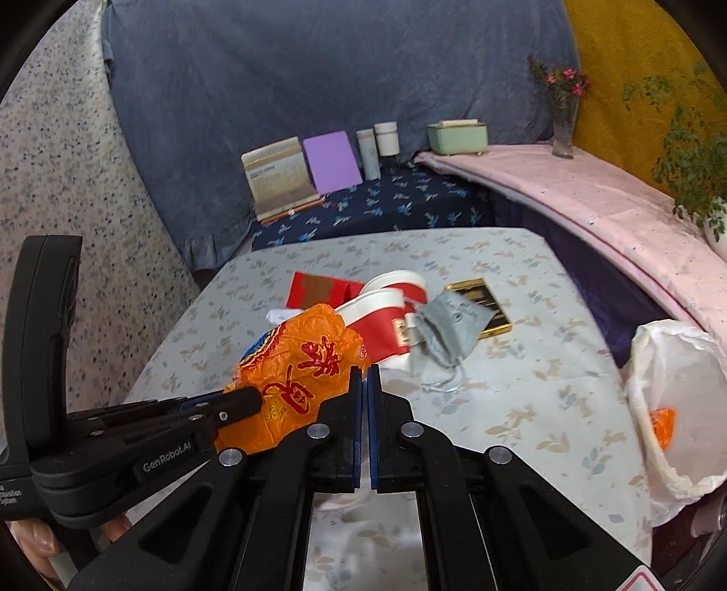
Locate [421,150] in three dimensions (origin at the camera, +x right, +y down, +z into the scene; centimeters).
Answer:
(21.6, -60.0, 95.6)

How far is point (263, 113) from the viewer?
74.2 cm

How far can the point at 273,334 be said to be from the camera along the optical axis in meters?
0.181

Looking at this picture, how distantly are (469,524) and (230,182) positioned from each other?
103.1cm

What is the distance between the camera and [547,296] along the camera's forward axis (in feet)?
1.058

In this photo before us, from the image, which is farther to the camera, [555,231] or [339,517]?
[555,231]

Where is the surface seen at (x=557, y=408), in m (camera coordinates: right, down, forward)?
(0.182, 0.097, 0.209)

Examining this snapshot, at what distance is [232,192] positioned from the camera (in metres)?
0.840

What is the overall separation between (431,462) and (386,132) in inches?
41.16

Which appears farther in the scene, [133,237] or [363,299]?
[133,237]

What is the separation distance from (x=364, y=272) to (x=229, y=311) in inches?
9.38

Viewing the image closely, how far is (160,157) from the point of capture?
63.5cm

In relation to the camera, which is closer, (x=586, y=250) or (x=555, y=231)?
(x=586, y=250)

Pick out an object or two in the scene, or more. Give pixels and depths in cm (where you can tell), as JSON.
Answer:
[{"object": "black-and-gold box", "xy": [482, 300], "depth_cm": 32.4}, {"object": "white trash bag", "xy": [673, 400]}, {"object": "orange bag", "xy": [300, 378], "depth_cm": 17.3}, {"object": "grey pouch", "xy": [450, 328], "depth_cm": 30.2}]

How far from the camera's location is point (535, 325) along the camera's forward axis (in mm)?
292

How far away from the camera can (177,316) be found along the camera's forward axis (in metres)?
0.735

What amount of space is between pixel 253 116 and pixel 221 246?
0.478 metres

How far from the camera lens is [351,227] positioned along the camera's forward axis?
26.96 inches
